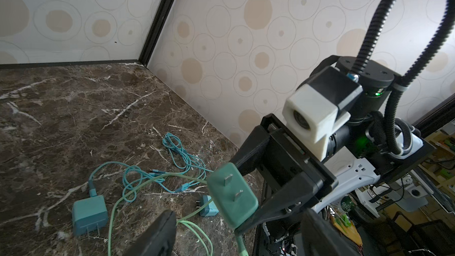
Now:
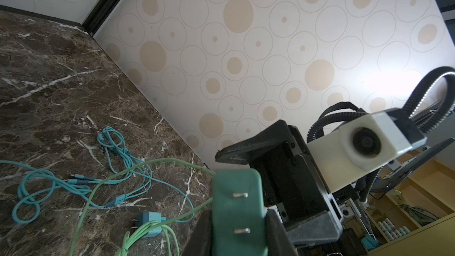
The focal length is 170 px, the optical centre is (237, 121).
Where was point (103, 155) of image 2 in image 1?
[168, 155]
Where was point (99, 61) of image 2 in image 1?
[154, 84]
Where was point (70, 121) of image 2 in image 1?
[143, 132]
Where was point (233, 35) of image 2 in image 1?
[256, 33]
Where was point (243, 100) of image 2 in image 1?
[275, 91]
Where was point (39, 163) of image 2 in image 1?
[130, 162]
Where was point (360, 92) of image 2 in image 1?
[409, 52]
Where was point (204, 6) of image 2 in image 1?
[225, 15]
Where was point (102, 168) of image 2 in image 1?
[169, 164]
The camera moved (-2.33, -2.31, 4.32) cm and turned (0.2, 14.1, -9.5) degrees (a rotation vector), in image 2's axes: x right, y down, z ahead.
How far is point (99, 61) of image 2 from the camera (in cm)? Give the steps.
Same point in image 1: (154, 84)
Lens distortion: small
Without the rotation = (154, 84) rotated by (-0.2, -14.1, 9.5) degrees = (103, 59)
Disparity in x = 103 - 99 = 4 px, too small to triangulate
Depth by eye ≈ 53.8 cm
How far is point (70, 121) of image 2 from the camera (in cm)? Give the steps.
Same point in image 1: (143, 132)
Lens distortion: small
Without the rotation = (143, 132) rotated by (-0.2, -14.1, 9.5) degrees = (78, 112)
Disparity in y = 112 - 121 = -9 px, too small to triangulate
Depth by eye ≈ 36.3 cm
